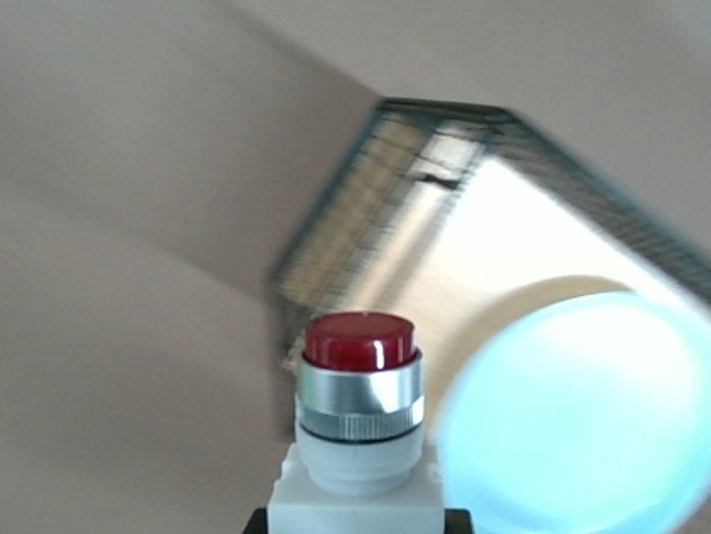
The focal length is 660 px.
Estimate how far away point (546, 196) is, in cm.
34.6
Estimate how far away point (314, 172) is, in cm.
47.1
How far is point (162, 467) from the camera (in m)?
0.525
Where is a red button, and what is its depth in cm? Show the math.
Pixel: (346, 341)
Edges: (305, 341), (413, 341)
Size in the image = 413 - 305 = 108 px
Actual size ≈ 2.2 cm
Distance = focal length · actual size / size in the image = 660 · 2.2 / 108 = 13.4 cm
